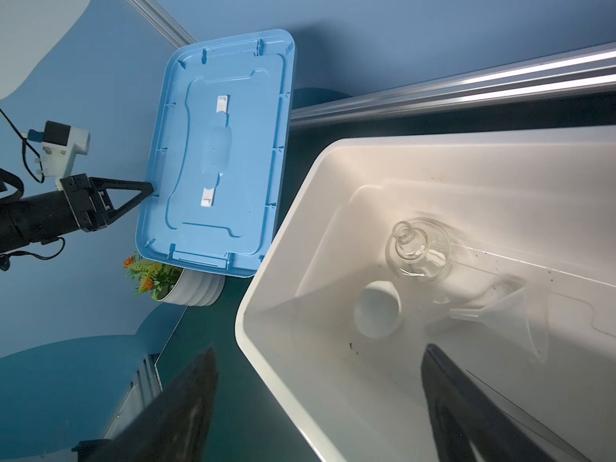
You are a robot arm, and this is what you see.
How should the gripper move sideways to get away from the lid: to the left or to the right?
Right.
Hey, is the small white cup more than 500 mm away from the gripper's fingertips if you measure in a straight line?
Nope.
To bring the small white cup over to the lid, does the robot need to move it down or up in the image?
Up.
